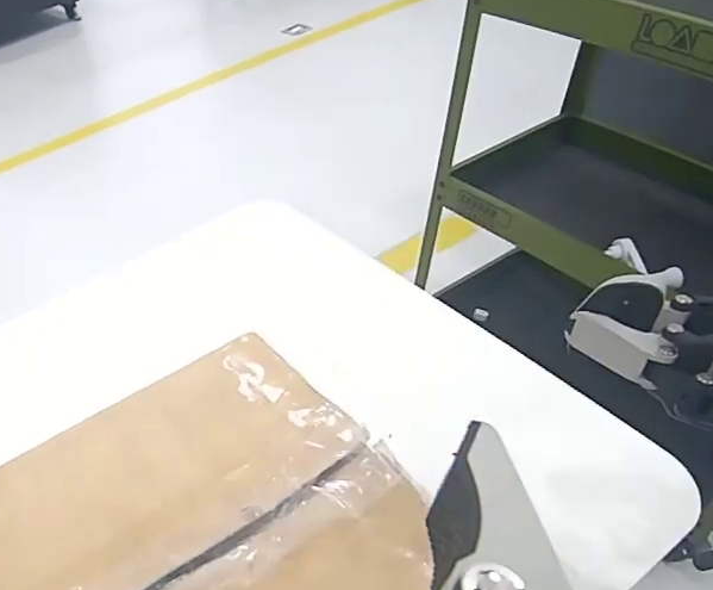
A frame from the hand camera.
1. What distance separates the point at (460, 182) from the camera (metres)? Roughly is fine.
Close to 1.13 metres.
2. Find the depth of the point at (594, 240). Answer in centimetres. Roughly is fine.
Depth: 109 centimetres.
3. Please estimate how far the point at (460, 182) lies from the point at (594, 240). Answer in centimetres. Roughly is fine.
roughly 23 centimetres
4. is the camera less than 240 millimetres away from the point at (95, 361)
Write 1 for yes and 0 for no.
0
